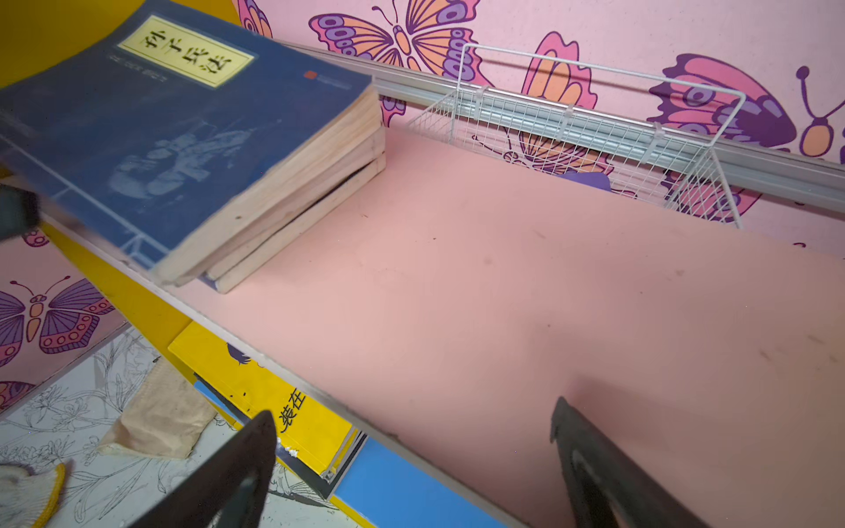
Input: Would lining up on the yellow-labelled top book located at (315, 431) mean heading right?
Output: No
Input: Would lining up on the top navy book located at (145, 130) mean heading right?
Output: No
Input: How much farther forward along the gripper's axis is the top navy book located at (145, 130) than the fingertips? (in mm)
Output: Still 96 mm.
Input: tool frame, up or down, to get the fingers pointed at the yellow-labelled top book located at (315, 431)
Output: It's down.
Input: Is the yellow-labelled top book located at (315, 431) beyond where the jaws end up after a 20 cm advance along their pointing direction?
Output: No
